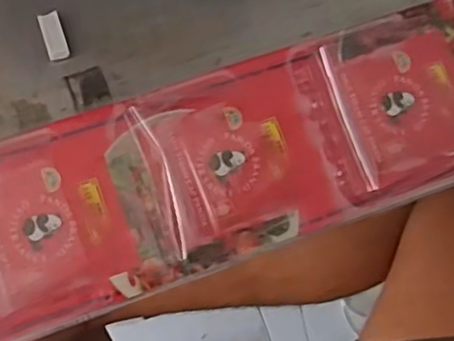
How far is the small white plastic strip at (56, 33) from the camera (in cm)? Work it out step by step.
Edge pixels: (46, 13), (61, 61)
True span: about 3.0 cm
Span in pixels = sqrt((61 - 46)^2 + (61 - 13)^2) = 50 px
Focal length: about 620 px
Depth = focal length * true span / span in pixels = 620 * 3.0 / 50 = 37.2 cm
